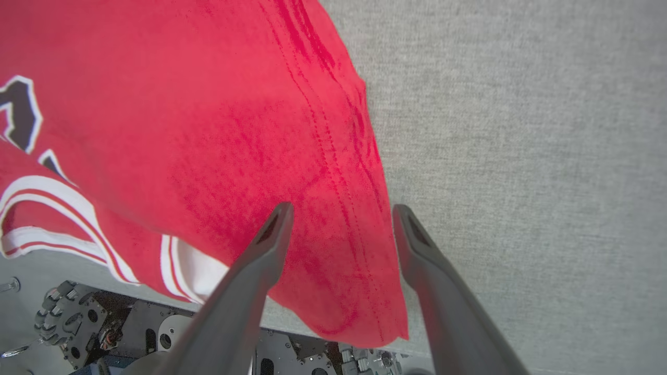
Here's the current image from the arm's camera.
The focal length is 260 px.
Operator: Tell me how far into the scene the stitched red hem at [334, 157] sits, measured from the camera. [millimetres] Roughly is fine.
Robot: 122 millimeters
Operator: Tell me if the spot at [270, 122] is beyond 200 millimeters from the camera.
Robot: no
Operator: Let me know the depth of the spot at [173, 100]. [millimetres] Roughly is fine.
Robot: 132 millimeters
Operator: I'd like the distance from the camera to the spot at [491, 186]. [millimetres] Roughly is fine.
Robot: 119 millimeters
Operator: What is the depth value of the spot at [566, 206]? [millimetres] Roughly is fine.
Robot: 115 millimeters
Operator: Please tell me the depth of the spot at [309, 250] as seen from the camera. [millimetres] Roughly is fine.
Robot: 136 millimeters
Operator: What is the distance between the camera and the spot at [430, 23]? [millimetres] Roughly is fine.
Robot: 113 millimeters
